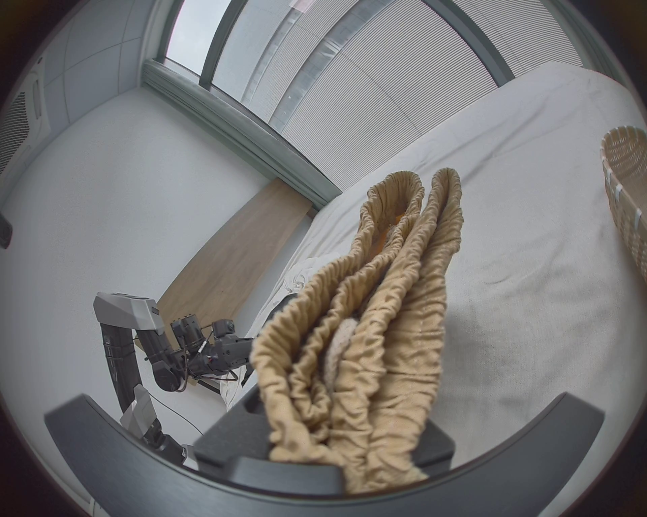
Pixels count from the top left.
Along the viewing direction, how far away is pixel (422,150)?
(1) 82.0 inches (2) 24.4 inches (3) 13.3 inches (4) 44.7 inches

(2) 24.4 inches

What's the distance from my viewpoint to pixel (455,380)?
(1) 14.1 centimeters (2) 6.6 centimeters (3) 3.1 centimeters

(1) 14.1 centimeters

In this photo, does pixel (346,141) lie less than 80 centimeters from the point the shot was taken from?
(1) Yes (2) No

(2) No

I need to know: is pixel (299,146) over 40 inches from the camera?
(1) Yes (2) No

(1) Yes

